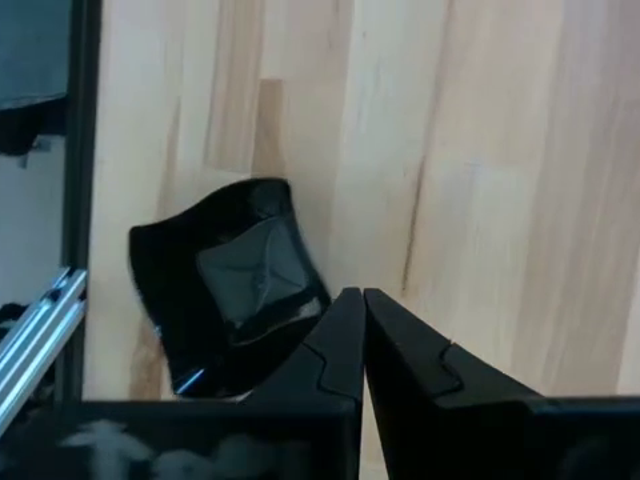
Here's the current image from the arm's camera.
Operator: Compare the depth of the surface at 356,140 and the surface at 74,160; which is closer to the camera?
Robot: the surface at 356,140
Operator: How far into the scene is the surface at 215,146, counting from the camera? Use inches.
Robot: 9.0 inches
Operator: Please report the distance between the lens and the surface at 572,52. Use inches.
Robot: 7.1 inches
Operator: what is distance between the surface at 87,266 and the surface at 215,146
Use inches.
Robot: 4.2 inches
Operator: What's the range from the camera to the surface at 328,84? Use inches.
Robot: 8.3 inches
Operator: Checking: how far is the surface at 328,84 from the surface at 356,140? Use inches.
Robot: 1.2 inches
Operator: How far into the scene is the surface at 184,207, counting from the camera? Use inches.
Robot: 9.3 inches
